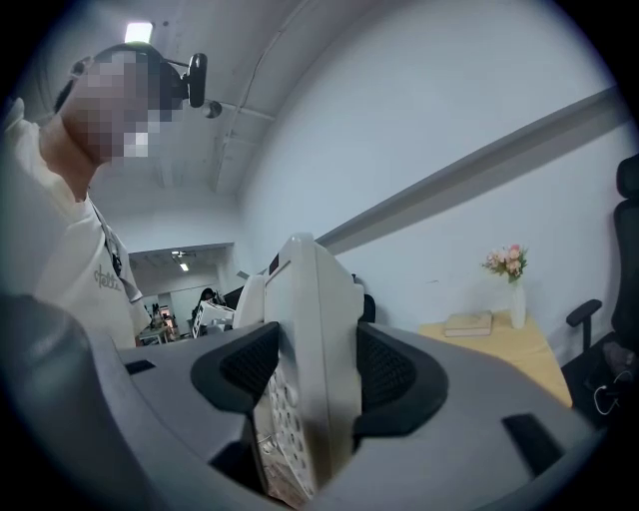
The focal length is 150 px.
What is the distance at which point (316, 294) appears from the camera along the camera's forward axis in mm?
83

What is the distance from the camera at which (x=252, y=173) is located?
217.9cm

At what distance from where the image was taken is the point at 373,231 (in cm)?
97.8

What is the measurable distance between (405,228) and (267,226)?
158.3 cm

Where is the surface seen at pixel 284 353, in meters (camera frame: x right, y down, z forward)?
(-0.022, 0.068, 0.087)

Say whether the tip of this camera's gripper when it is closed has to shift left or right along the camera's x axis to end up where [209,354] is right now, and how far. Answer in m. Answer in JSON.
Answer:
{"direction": "left", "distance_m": 0.037}

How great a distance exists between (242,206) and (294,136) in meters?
1.892

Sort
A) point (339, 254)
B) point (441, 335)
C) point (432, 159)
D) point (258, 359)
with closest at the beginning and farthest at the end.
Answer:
point (258, 359)
point (432, 159)
point (441, 335)
point (339, 254)

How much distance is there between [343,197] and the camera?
0.929m

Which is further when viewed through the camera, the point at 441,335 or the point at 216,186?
the point at 216,186

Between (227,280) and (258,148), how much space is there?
336.5 cm

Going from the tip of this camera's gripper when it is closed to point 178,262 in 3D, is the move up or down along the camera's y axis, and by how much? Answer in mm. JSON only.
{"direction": "down", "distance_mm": 398}

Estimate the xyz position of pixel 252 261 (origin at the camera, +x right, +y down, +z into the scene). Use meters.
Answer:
(-1.139, 0.192, 2.523)

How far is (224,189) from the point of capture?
2.625 metres

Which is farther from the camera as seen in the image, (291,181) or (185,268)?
(185,268)

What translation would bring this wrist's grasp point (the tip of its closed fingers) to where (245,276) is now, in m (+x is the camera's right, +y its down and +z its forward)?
(-1.349, 0.437, 2.561)

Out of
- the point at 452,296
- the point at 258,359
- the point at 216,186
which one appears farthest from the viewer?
the point at 216,186

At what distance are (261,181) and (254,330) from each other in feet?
7.311

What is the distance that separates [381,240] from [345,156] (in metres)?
0.597

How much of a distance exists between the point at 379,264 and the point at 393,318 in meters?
0.388

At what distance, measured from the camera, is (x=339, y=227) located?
1.025 metres

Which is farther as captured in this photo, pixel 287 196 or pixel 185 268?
pixel 185 268

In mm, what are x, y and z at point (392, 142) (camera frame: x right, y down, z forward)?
(397, -569, 635)

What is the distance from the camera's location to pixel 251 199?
225.5cm

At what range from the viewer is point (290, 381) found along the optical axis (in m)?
0.077

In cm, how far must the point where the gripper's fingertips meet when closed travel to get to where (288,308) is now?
3.0

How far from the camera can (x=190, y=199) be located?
2.285 metres
